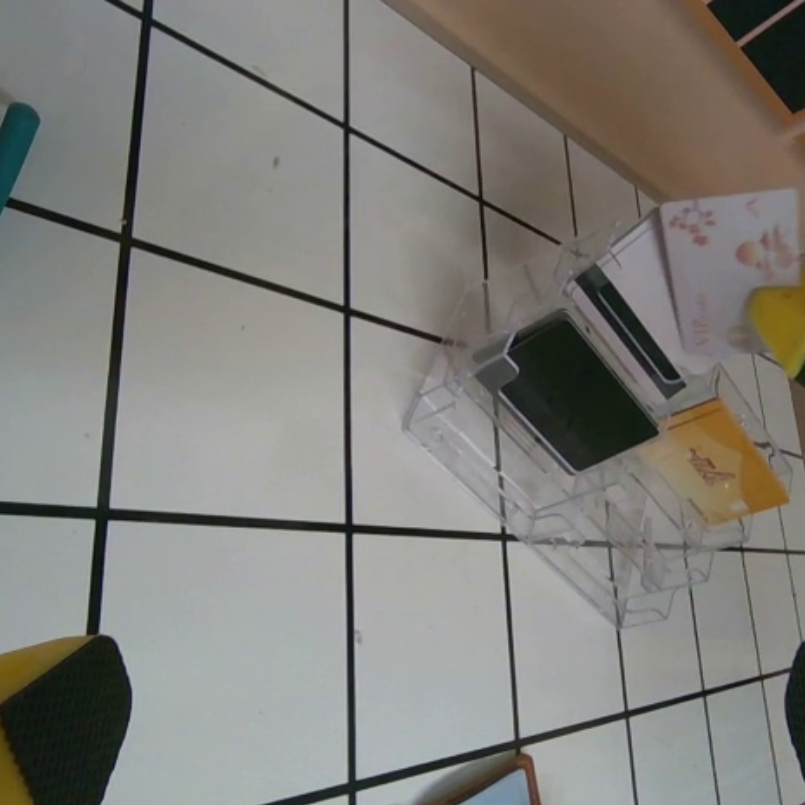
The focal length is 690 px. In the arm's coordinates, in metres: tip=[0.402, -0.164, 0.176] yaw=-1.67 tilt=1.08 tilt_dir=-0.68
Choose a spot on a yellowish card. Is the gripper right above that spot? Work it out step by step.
Yellowish card: pixel (706, 458)
Where the gripper would land: (54, 673)
Offset right in the picture ≈ 0.278 m
Offset up in the picture ≈ 0.112 m
Picture right, in the arm's axes = (cos(yaw), sin(yaw)) = (cos(-1.67), sin(-1.67)) = (-0.099, -0.995)
Picture up, in the arm's axes = (-sin(yaw), cos(yaw)) = (0.995, -0.099)
Move = offset right × picture right + offset up × picture up = 0.278 × (-0.099, -0.995) + 0.112 × (0.995, -0.099) = (0.084, -0.288) m
Goal = tip + move = (0.402, -0.164) + (0.084, -0.288) = (0.486, -0.452) m
Length of the move = √(0.084² + (-0.288)²) = 0.300 m
Lined up (within 0.02 m)? 0.300 ≥ 0.02, so no
